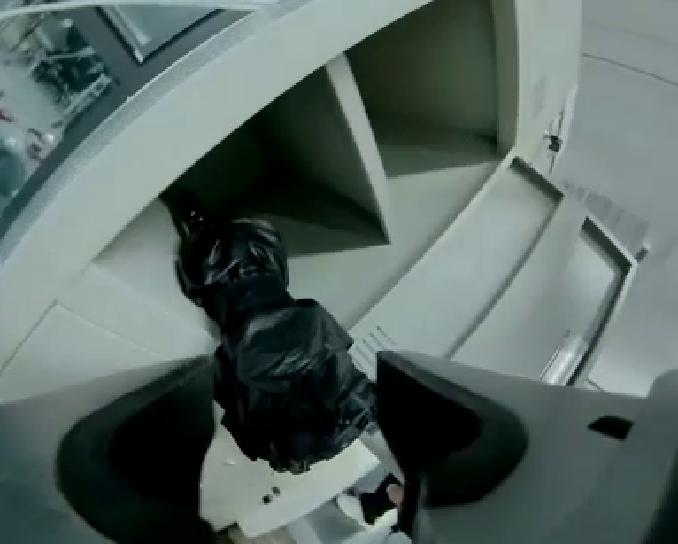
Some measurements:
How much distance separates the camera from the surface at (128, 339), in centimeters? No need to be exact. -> 13
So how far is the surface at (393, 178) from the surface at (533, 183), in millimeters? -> 203
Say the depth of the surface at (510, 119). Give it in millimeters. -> 304
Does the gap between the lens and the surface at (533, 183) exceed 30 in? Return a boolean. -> False
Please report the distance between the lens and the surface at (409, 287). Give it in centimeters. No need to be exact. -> 32
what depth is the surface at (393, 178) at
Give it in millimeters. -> 393
